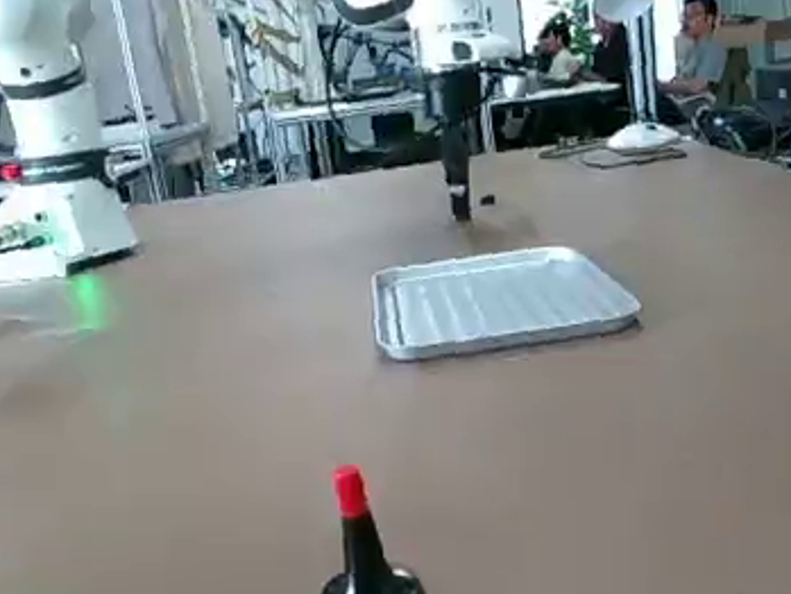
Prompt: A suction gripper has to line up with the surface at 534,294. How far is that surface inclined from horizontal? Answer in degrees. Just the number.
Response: 0

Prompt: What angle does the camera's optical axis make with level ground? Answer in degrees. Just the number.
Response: 14

